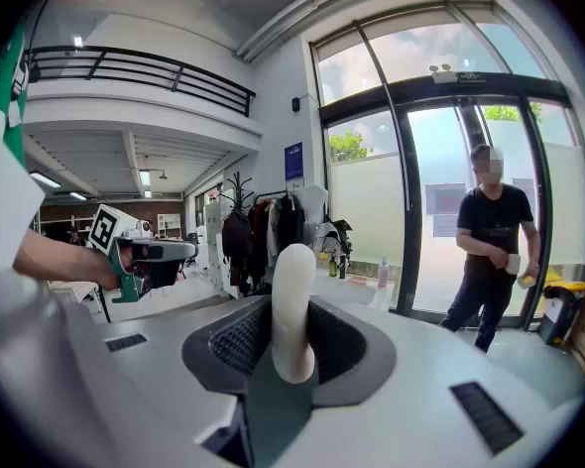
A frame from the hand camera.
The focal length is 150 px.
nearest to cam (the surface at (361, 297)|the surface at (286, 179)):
The surface at (361, 297)
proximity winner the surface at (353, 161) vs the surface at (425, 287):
The surface at (425, 287)
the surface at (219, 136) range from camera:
1.69 m
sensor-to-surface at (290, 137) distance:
1.79 m
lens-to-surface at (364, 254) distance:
1.69 m
